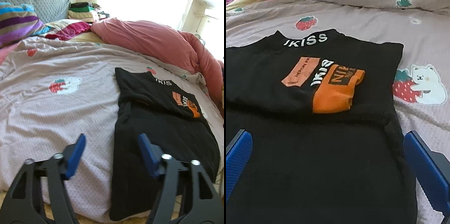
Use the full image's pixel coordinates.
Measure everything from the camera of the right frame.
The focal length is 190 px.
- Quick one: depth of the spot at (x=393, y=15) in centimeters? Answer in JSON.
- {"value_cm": 42.0}
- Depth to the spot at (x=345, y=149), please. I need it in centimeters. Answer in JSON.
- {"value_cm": 21.4}
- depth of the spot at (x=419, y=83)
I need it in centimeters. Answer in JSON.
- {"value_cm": 27.6}
